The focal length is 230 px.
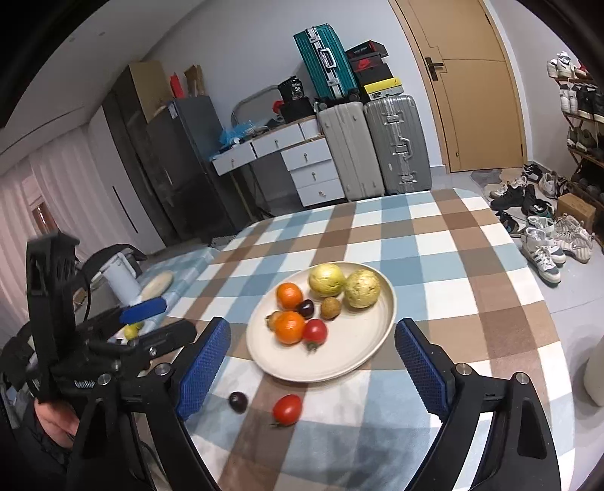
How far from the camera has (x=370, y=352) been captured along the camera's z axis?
0.231m

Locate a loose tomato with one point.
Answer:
(288, 409)

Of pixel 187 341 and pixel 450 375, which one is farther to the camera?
pixel 187 341

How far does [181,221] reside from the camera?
7.516 feet

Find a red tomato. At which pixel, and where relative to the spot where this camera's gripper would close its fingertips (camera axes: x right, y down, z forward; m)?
(314, 331), offset (0.001, 0.045, 0.131)

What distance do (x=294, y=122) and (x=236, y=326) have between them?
1545 mm

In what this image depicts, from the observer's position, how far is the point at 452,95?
1.324 meters

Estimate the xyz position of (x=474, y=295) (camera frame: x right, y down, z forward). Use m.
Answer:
(0.208, 0.044, 0.244)

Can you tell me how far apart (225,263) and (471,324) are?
0.548 m

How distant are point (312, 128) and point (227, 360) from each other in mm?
1594

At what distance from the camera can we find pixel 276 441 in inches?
7.20

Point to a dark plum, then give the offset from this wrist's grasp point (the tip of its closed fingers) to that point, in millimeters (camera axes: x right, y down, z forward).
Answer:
(307, 308), offset (-9, 27, 177)

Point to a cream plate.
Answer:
[351, 359]

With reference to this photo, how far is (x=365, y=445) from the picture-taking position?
0.516 ft

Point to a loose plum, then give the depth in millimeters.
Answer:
[239,401], 216 millimeters

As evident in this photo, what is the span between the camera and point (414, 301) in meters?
0.279

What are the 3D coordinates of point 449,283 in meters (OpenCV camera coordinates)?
(0.188, 0.031, 0.278)

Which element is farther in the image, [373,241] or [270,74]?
[270,74]

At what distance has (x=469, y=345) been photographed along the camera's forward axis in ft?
0.647

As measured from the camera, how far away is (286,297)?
1.042 feet

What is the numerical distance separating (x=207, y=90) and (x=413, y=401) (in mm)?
2711

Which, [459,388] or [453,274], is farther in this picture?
[453,274]
